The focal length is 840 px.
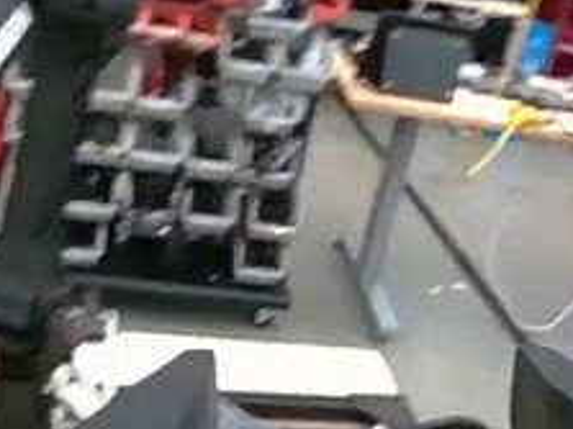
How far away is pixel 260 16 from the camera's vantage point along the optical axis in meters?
2.221

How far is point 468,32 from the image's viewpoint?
2409 millimetres

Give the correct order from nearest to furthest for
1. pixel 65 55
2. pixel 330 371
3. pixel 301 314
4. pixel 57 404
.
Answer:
1. pixel 65 55
2. pixel 57 404
3. pixel 330 371
4. pixel 301 314

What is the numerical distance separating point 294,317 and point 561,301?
1128 mm

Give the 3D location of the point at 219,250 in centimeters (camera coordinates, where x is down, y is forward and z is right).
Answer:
(11.0, 251.7, -20.3)

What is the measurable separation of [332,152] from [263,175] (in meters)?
1.733

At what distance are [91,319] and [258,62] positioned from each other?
5.091 ft

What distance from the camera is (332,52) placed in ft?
7.889

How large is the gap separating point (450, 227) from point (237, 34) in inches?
64.64

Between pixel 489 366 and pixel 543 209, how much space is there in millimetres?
1544

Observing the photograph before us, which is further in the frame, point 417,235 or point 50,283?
point 417,235

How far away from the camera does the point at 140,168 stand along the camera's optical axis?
2360 millimetres

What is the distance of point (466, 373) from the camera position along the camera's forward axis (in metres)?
2.535

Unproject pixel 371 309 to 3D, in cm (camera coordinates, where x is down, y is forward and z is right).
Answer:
(30.9, 268.9, 27.4)

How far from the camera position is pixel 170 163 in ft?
7.728

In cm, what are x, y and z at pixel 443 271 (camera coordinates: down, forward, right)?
(21.6, 315.0, 59.3)

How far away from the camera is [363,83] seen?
2436 mm

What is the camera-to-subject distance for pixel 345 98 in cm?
236.7

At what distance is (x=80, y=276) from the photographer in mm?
2384

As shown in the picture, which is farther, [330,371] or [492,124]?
[492,124]

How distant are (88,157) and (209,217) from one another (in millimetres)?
386

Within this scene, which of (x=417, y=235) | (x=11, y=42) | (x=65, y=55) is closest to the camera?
(x=11, y=42)

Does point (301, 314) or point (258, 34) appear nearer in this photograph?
point (258, 34)
